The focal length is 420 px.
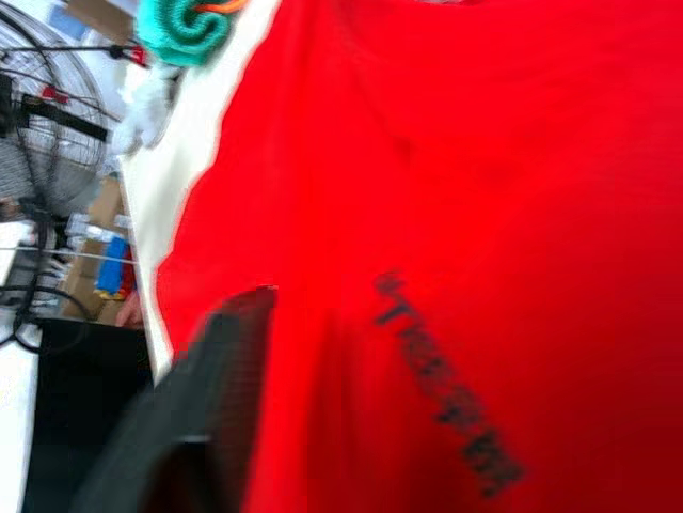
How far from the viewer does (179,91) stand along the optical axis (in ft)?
1.390

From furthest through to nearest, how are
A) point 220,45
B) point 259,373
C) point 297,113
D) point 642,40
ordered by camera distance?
point 220,45 > point 297,113 > point 642,40 > point 259,373

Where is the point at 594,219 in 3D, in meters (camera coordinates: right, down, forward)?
(0.067, -0.009, 0.107)

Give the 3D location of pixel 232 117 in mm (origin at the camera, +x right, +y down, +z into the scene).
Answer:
(-74, -95, 292)

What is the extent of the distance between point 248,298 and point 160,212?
302mm

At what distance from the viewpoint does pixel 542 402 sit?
0.339 feet

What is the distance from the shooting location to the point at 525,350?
4.29 inches

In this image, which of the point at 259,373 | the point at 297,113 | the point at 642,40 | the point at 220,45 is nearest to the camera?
the point at 259,373

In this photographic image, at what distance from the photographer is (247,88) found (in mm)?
286

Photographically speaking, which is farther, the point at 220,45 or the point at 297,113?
the point at 220,45

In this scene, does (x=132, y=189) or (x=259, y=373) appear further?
(x=132, y=189)

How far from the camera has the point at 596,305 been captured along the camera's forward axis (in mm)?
102

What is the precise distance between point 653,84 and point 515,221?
0.161 feet

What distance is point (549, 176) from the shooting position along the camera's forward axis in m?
0.120

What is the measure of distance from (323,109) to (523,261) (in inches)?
4.94

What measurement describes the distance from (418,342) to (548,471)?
0.043m

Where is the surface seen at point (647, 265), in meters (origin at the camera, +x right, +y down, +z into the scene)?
(0.073, 0.003, 0.096)

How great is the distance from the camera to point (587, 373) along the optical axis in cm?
9.9

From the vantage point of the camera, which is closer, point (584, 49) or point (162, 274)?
point (584, 49)

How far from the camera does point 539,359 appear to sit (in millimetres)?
106

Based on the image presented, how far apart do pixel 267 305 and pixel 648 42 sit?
0.401ft

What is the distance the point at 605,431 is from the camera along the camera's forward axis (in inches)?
3.69
